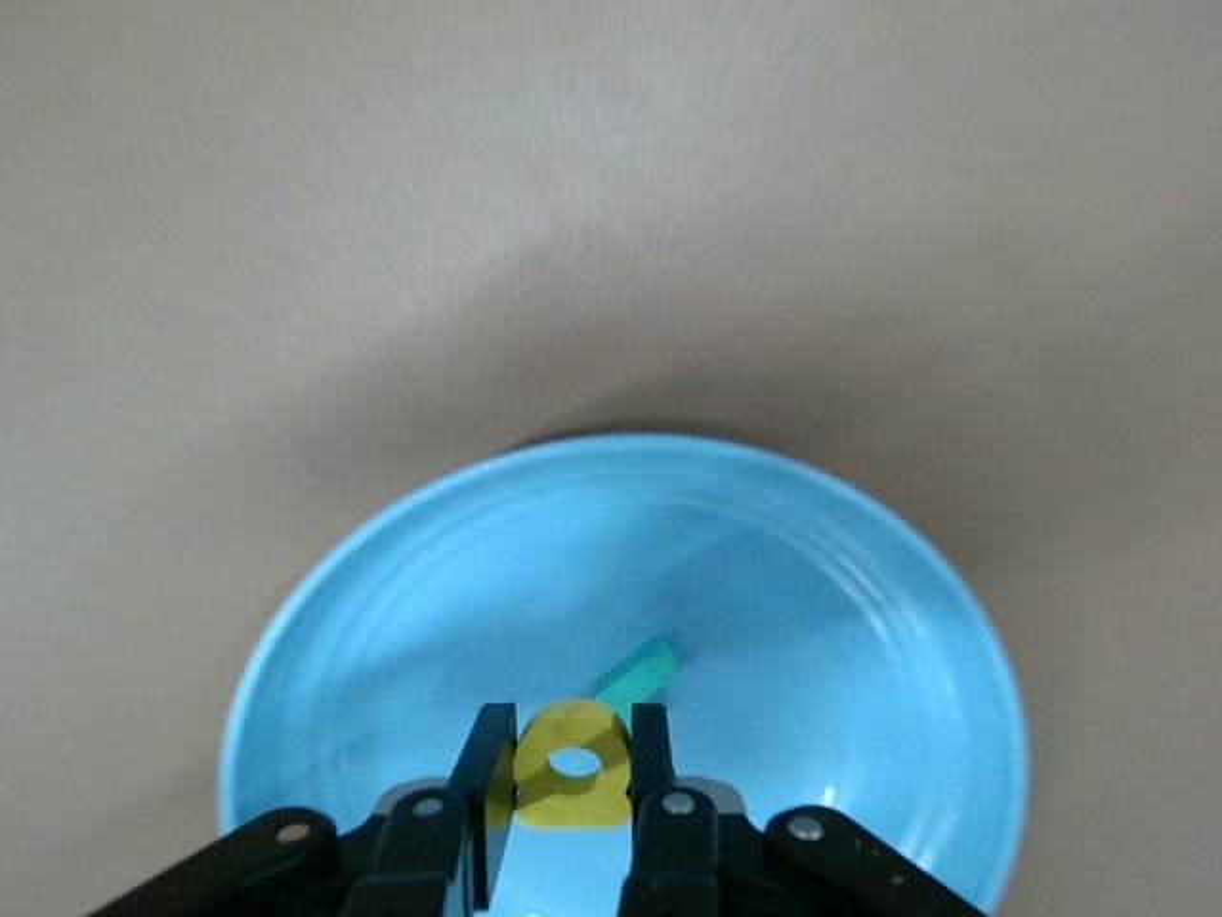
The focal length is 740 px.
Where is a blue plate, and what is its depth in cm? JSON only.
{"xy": [842, 682], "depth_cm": 19.4}
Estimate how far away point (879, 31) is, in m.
0.165
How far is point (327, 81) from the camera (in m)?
0.162
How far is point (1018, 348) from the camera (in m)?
0.184
